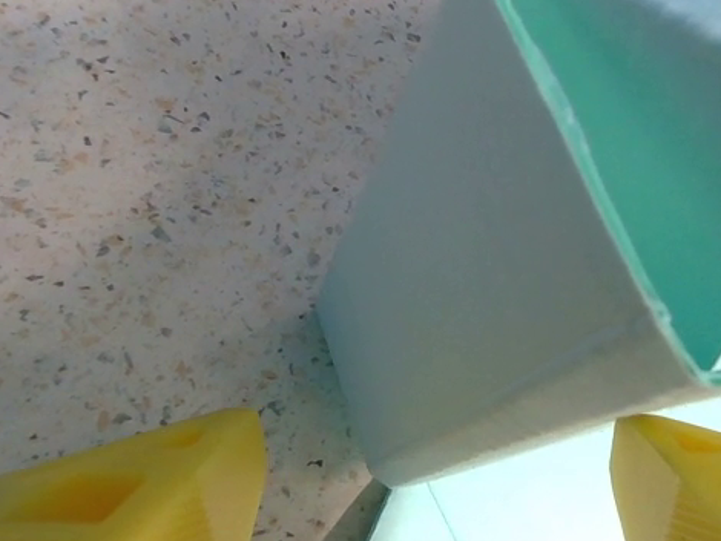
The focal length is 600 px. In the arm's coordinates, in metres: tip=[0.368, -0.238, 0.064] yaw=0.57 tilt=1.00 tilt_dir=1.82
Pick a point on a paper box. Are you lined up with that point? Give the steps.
Paper box: at (499, 256)
Spot straight below the gripper: (437, 442)
Error right in the picture ≈ -0.006 m (measured in the arm's xy plane; from this camera angle, the point appears right of the landing spot)
Error up in the picture ≈ 0.019 m
Picture right, in the arm's axes = (cos(yaw), sin(yaw)) = (cos(0.57), sin(0.57)) = (0.842, 0.540)
Picture up, in the arm's axes = (-sin(yaw), cos(yaw)) = (-0.540, 0.842)
Move = error right · picture right + error up · picture up = -0.006 · (0.842, 0.540) + 0.019 · (-0.540, 0.842) = (-0.015, 0.013) m
Target = tip + move = (0.368, -0.238) + (-0.015, 0.013) = (0.353, -0.225) m
Length of the move = √((-0.015)² + 0.013²) = 0.01985 m
Lined up (within 0.02 m)? 0.01985 < 0.02, so yes
